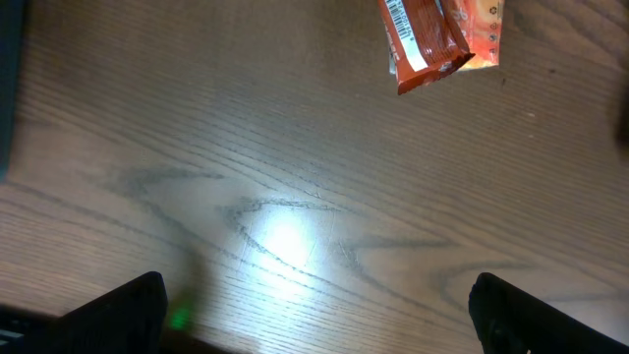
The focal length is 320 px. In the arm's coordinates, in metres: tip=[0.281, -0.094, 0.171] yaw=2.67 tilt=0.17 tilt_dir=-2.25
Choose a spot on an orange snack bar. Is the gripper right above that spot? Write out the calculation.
Orange snack bar: pixel (430, 53)
Going straight down, the gripper lands at: (308, 156)
Error right in the image: about 0.074 m
Error up in the image: about 0.078 m
Image right, in the arm's axes = (cos(yaw), sin(yaw)) = (cos(2.67), sin(2.67)) = (-0.891, 0.454)
Image up, in the arm's axes = (-sin(yaw), cos(yaw)) = (-0.454, -0.891)
Move = error right * image right + error up * image up = 0.074 * (-0.891, 0.454) + 0.078 * (-0.454, -0.891) = (-0.101, -0.036) m
New position = tip + move = (0.281, -0.094) + (-0.101, -0.036) = (0.180, -0.130) m
Distance to move = sqrt((-0.101)^2 + (-0.036)^2) = 0.107 m
Lined up (within 0.02 m)? 0.107 >= 0.02, so no
